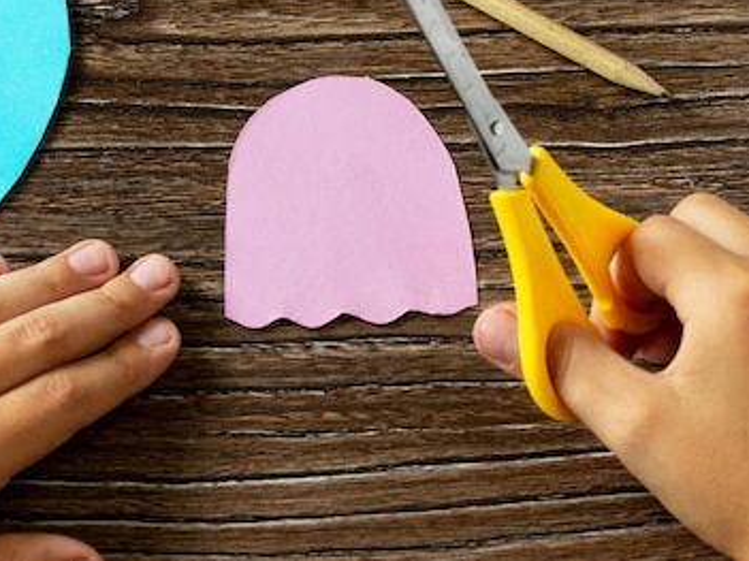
Question: Does the pink paper ghost shape at (x=344, y=212) have a width larger than 3 centimetres?
1) Yes
2) No
Answer: 1

Question: Please estimate how far the scissors blade at (x=468, y=84) lies from the pink paper ghost shape at (x=344, y=212).
1) 7.6 centimetres
2) 13.1 centimetres
Answer: 1

